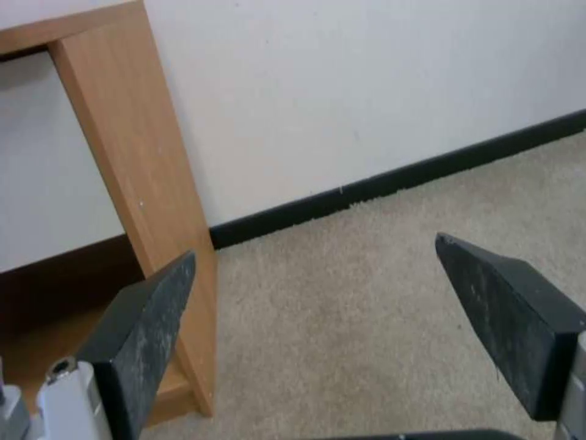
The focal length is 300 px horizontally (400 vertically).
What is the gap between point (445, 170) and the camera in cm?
89.0

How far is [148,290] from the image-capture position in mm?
96

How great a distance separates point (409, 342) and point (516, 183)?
0.55 metres

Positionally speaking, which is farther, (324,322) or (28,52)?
(324,322)

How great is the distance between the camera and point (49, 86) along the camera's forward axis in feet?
0.88

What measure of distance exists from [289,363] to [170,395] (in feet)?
0.68

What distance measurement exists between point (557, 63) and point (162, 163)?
1.04 m

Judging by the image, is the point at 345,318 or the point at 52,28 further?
the point at 345,318

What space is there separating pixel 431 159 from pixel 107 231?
81.5 centimetres

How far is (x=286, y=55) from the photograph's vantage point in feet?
2.14

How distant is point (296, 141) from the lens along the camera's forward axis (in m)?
0.74

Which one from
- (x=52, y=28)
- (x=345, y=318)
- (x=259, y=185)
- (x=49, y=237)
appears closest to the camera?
(x=52, y=28)

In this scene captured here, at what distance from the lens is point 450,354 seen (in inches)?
20.80

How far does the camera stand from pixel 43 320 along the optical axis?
0.60m

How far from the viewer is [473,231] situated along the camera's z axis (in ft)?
2.37

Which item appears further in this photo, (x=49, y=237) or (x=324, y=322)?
(x=324, y=322)

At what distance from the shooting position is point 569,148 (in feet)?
2.97

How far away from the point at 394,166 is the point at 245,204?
0.42 metres

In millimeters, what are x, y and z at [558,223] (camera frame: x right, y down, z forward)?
(623, 4, 700)

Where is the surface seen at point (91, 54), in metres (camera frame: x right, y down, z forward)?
(-0.211, -0.130, 0.305)

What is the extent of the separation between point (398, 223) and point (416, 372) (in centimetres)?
33.8

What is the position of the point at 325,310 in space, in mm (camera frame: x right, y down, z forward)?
(66, 141, 635)

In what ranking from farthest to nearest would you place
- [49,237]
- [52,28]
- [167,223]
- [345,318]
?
[345,318] → [167,223] → [49,237] → [52,28]
